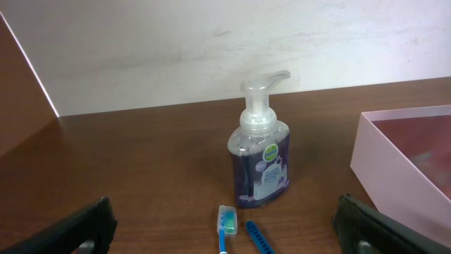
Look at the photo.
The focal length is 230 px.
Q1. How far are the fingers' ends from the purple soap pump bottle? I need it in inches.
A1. 6 inches away.

